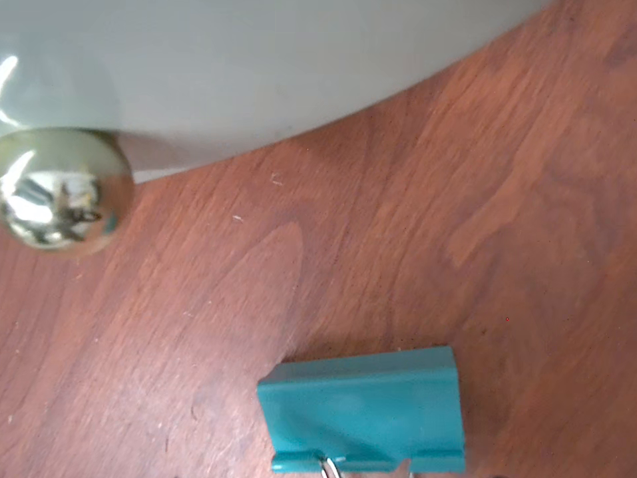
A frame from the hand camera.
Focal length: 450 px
Query: depth check: the spot at pixel (x=346, y=220) vs the spot at pixel (x=106, y=108), which is farther
Result: the spot at pixel (x=346, y=220)
Query: Can you estimate how far the spot at pixel (x=434, y=276) is from the spot at pixel (x=315, y=178)? No need to be exact.
Result: 43 millimeters
Query: Find the distance between the spot at pixel (x=434, y=276) and the camera. No need to be exact.
Result: 124 millimeters
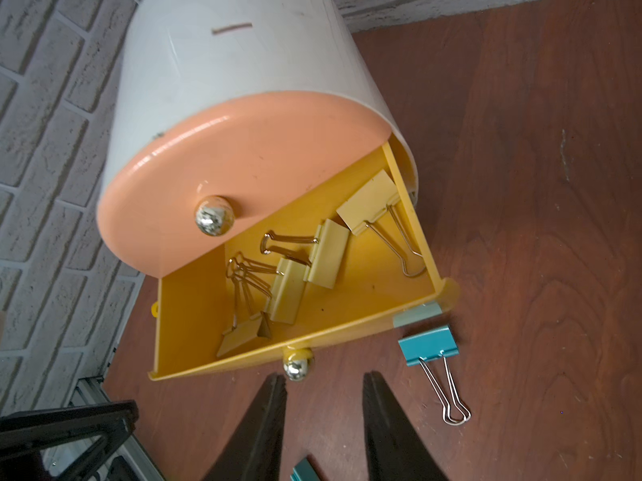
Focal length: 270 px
Query: depth check: the spot at pixel (x=571, y=289) vs the spot at pixel (x=389, y=433), which is farther
Result: the spot at pixel (x=571, y=289)
Query: Can you estimate how far the spot at pixel (x=571, y=289) is from the spot at pixel (x=291, y=237)? No need to be exact.
Result: 256 millimeters
Query: Find the distance between the spot at pixel (x=63, y=148) and the camera. No need to be exact.
Result: 474 millimeters
